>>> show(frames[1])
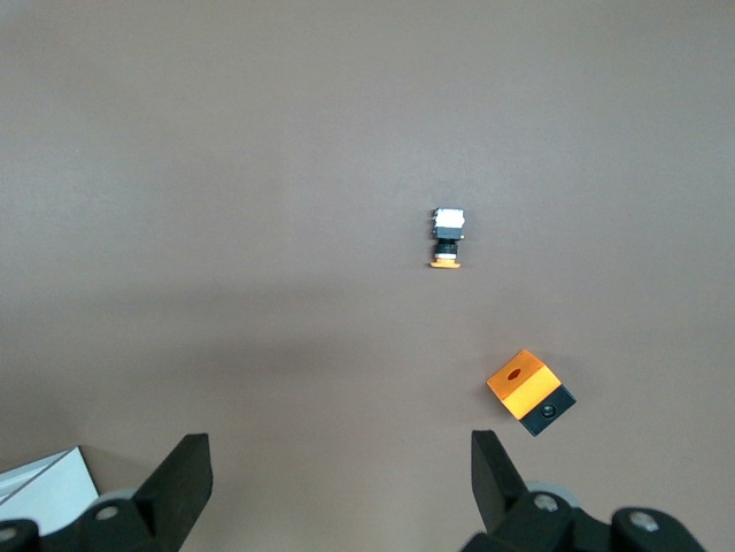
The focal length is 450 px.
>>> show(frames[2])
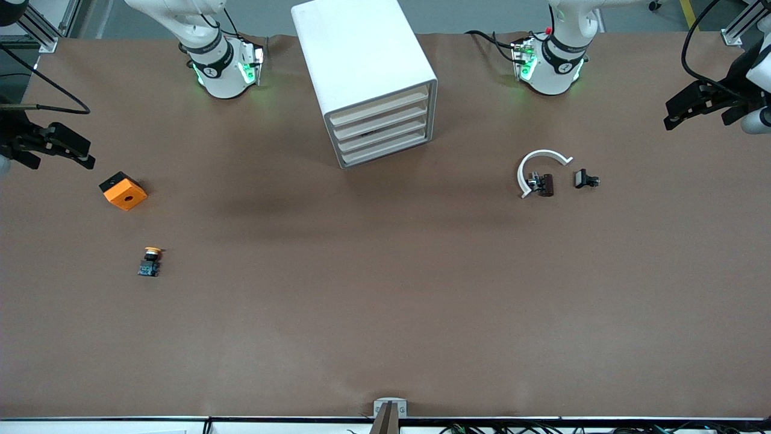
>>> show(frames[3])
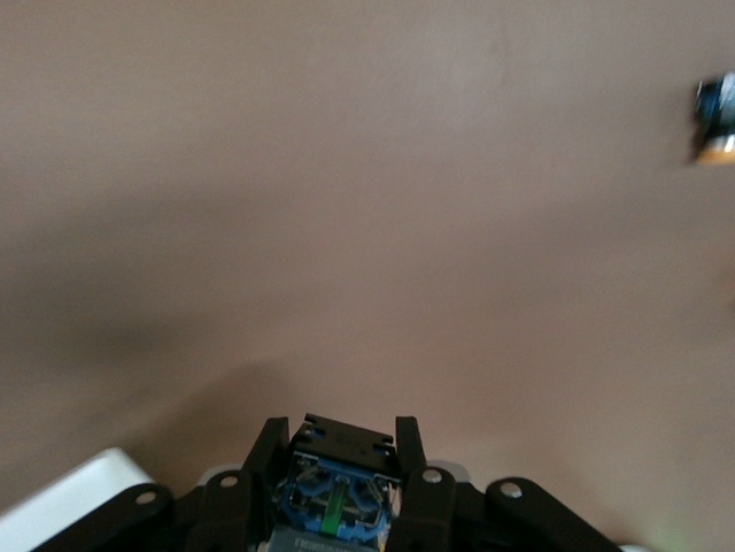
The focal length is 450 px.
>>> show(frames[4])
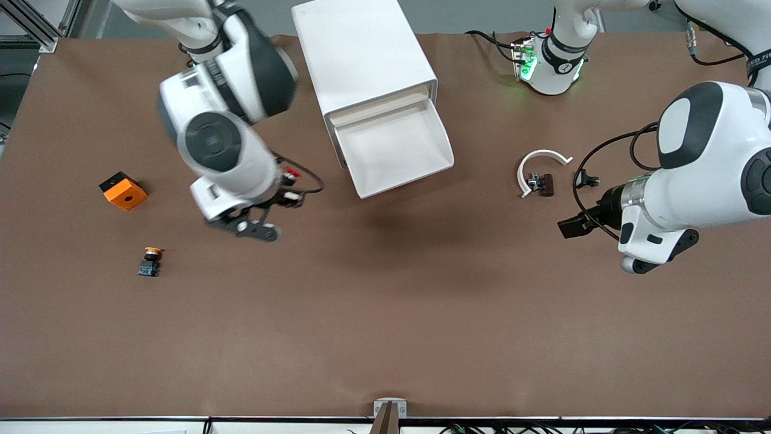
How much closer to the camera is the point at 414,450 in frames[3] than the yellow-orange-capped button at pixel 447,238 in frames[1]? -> 0.439 meters
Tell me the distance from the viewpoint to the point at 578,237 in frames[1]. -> 0.600 meters
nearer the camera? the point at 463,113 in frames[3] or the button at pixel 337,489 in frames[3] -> the button at pixel 337,489 in frames[3]
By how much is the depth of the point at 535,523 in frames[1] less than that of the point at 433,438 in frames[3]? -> 0.422 meters
